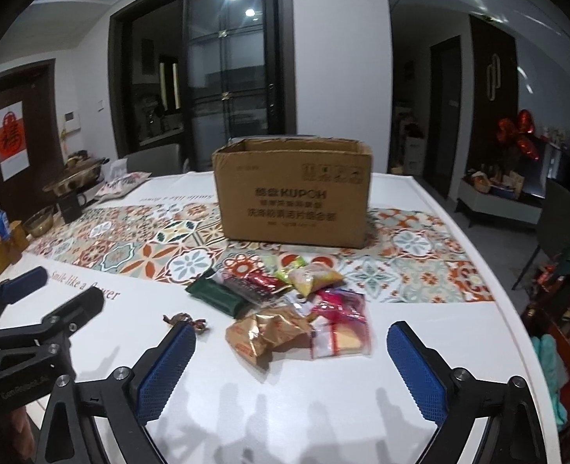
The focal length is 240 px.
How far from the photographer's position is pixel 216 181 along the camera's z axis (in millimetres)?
354

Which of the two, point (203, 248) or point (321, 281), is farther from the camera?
point (203, 248)

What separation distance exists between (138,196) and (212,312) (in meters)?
0.629

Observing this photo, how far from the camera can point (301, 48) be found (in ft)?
3.786

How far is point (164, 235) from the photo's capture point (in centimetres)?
44.5

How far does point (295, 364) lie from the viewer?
0.679 feet

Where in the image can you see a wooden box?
(2,252)

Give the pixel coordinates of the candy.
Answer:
(186, 320)

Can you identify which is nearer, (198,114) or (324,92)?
(324,92)

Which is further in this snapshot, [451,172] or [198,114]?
[451,172]

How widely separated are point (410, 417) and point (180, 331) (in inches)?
8.00

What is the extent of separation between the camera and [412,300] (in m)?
0.268

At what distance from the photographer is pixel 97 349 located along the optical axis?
207mm

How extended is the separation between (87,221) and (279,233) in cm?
64.4

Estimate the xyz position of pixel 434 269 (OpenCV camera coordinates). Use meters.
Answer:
(0.230, 0.053, 0.316)

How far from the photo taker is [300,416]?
6.31 inches

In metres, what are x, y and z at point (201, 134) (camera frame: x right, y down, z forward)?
(-0.630, -0.745, 1.647)

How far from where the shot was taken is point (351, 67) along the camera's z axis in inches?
46.04

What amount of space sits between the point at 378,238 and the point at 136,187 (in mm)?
862
